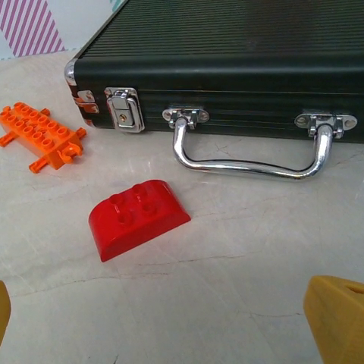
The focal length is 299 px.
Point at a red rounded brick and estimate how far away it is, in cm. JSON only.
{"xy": [138, 218], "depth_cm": 18.5}
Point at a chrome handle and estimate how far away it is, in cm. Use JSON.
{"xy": [249, 166], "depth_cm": 20.5}
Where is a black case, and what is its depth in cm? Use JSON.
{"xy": [238, 68], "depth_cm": 19.3}
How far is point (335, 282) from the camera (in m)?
0.081
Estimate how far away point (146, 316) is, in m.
0.163
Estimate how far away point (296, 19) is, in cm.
21.6
